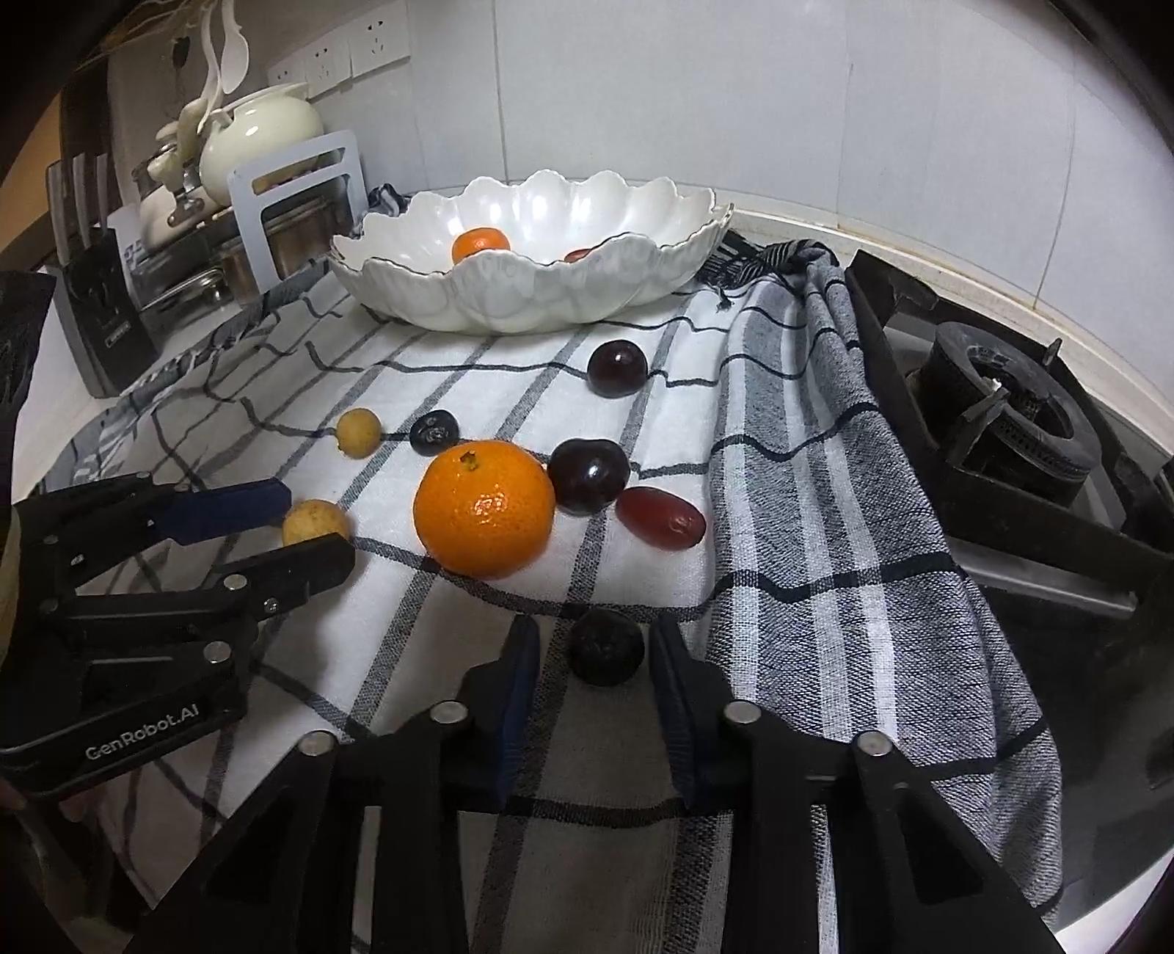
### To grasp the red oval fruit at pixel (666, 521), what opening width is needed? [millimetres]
18

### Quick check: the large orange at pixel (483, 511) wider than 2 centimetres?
Yes

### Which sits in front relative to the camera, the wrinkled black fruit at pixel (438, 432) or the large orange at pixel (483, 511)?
large orange

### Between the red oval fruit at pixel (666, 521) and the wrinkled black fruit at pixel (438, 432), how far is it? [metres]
0.105

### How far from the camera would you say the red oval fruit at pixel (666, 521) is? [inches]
5.8

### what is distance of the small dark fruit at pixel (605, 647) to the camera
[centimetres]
11.8

